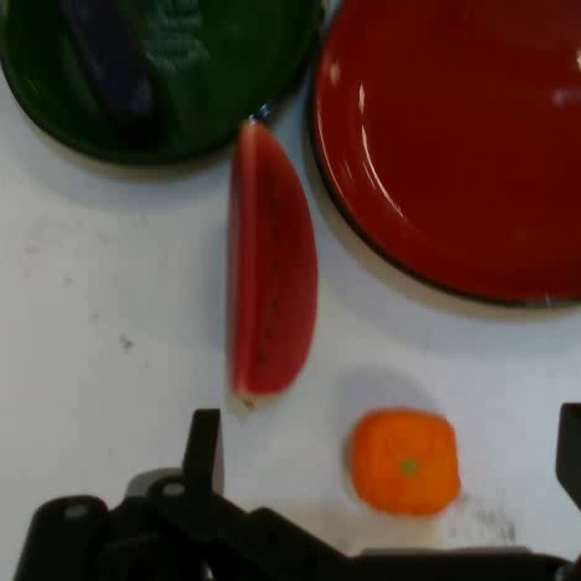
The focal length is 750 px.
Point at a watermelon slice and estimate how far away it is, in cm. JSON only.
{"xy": [270, 263], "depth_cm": 39.9}
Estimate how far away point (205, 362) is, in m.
0.466
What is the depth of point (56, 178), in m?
0.513
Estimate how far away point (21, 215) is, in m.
0.513
